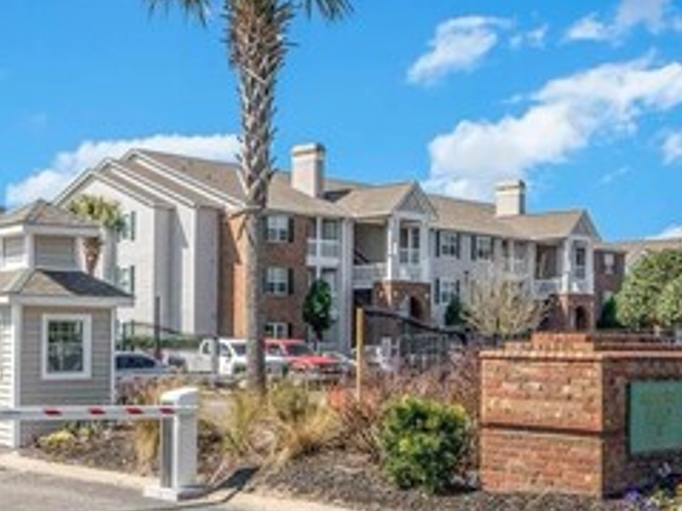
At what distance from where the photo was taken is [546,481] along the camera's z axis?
10.5 meters

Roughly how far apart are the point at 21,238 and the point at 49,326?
1880 millimetres

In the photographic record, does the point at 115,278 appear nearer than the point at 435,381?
No

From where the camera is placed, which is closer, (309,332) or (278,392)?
(278,392)

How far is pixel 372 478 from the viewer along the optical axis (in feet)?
38.6

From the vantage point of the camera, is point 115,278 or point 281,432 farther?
point 115,278

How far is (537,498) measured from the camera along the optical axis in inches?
406

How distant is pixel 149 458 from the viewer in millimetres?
13878

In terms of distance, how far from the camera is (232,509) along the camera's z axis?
452 inches

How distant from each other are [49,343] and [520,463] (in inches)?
424

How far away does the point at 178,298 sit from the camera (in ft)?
161

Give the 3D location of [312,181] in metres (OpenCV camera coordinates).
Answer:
(-1.48, -3.56, 56.08)

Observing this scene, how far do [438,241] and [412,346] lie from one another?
38.1m

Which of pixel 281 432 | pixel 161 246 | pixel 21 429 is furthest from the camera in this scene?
pixel 161 246

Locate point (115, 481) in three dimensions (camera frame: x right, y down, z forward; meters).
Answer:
(-2.78, 2.78, 13.78)

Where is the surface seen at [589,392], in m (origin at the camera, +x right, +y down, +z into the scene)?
(2.13, 1.21, 10.28)

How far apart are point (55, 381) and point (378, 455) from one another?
8.68m

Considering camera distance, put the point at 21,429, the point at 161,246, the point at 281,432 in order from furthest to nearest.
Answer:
the point at 161,246
the point at 21,429
the point at 281,432

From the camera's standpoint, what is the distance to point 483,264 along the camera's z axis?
6165 centimetres

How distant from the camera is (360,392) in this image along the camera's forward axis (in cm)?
1366

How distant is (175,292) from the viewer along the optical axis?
4909cm

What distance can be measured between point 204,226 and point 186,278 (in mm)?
2354

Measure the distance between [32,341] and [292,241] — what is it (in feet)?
109
